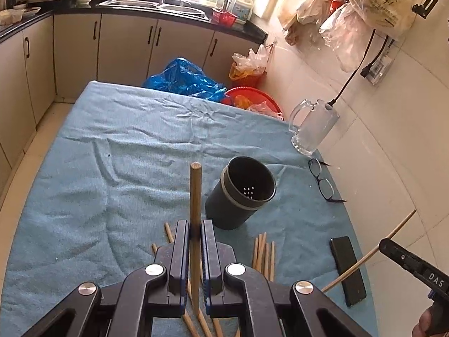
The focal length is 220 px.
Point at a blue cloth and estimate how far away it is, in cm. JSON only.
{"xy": [112, 177], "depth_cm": 35.4}
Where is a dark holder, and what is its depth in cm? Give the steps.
Position in the image: (229, 201)
Edge pixels: (221, 176), (255, 211)
Size in the image = √((255 - 221)² + (211 - 176)²) = 49 px
Actual size ≈ 6.9 cm
Distance = focal length × actual size / size in the image = 220 × 6.9 / 49 = 31.0 cm
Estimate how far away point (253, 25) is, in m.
1.371
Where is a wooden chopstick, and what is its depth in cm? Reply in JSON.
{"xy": [193, 330], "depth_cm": 22.9}
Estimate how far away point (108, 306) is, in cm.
6.0
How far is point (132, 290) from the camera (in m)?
0.065
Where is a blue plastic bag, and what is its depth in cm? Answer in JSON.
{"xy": [183, 78], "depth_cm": 87.3}
